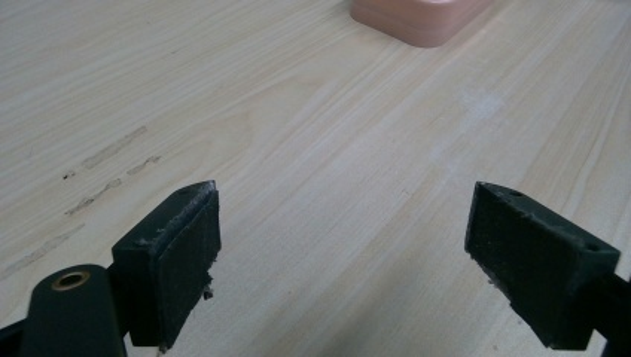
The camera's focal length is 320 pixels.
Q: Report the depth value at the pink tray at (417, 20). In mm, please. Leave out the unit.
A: 234
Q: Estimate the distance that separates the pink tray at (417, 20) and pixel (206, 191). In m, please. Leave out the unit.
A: 0.214
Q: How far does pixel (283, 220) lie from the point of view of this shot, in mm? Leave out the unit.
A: 165
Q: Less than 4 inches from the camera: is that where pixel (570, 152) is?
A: no
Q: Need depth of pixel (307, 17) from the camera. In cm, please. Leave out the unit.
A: 27.1
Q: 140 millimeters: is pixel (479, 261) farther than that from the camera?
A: no
